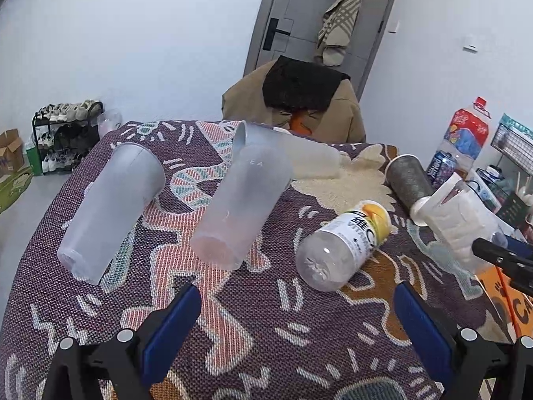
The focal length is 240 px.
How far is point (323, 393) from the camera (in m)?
0.168
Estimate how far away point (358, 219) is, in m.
0.266
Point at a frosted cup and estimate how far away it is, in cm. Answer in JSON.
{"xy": [258, 176], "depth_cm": 28.1}
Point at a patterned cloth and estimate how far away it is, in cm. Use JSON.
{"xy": [286, 377], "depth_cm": 17.4}
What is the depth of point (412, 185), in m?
0.412
